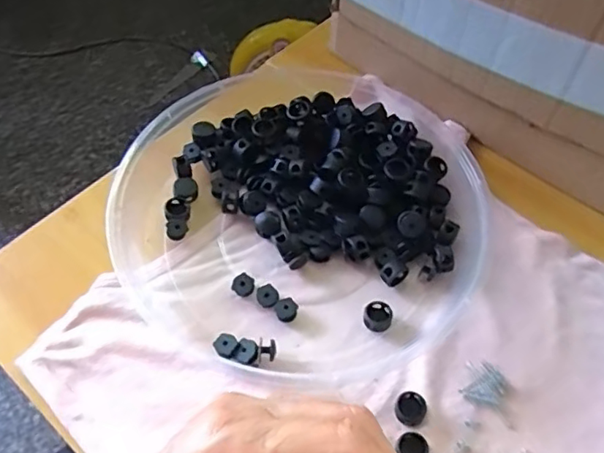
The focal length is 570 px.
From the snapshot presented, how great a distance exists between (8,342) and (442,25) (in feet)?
1.12

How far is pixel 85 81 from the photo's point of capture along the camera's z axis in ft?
3.85

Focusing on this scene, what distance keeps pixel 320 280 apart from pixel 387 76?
18.9cm

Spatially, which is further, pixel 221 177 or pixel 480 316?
pixel 221 177

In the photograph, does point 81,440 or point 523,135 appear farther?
point 523,135

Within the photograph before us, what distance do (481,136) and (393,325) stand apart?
0.17 metres

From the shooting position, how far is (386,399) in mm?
323

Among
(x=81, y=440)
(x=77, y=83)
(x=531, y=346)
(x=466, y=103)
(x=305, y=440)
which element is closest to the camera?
(x=305, y=440)

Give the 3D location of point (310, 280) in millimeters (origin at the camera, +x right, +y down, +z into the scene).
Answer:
(5, 35, 365)

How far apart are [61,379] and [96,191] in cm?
13.8

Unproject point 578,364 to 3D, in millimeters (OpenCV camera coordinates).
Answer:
(165, 82, 337)

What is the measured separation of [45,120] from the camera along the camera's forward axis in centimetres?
111.5

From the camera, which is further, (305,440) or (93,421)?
(93,421)

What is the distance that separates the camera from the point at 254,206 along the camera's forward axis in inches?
14.92

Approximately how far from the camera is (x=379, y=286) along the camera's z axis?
360 millimetres

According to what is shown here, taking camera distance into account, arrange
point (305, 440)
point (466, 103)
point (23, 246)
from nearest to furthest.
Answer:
point (305, 440) → point (23, 246) → point (466, 103)

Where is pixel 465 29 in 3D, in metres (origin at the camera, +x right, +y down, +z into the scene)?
(0.106, -0.128, 0.367)

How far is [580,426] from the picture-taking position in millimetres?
316

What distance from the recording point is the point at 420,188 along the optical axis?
0.38 m

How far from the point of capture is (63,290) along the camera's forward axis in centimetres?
35.8

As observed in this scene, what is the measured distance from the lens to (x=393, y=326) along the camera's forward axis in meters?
0.35

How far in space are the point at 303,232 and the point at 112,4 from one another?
131.8cm

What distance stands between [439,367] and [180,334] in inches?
6.08
